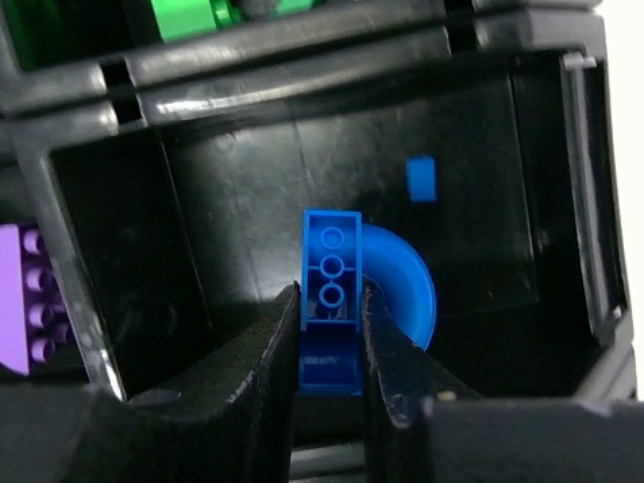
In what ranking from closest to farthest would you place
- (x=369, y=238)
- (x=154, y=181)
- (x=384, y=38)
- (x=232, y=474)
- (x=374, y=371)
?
(x=232, y=474) → (x=374, y=371) → (x=384, y=38) → (x=369, y=238) → (x=154, y=181)

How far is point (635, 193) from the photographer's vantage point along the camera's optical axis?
207 mm

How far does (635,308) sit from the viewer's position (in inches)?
8.61

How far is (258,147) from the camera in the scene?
21.7cm

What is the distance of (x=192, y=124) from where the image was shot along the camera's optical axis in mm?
151

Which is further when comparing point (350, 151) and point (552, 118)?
point (350, 151)

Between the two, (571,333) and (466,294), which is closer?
(571,333)

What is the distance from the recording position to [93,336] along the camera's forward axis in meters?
0.159

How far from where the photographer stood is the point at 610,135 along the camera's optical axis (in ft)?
0.565

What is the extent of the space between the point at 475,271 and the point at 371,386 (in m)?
0.148

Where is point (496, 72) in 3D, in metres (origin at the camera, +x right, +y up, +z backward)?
(0.065, 0.063, -0.191)

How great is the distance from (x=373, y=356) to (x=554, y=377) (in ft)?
0.326

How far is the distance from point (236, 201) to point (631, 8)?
0.172 metres

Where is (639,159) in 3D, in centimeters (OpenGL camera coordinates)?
(12.8, 3.3, -20.4)

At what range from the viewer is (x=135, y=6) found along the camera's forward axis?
20.8 centimetres

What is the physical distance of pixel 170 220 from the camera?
0.713 feet

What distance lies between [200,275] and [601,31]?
17.9cm

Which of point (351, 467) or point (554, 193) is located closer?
point (351, 467)

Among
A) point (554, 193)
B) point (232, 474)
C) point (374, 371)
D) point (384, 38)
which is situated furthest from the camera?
point (554, 193)

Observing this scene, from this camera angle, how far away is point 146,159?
20.4 cm

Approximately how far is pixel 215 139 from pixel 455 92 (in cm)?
9.8

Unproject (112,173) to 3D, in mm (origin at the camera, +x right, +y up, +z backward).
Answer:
(-69, 23, -177)

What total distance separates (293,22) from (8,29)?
2.96 inches
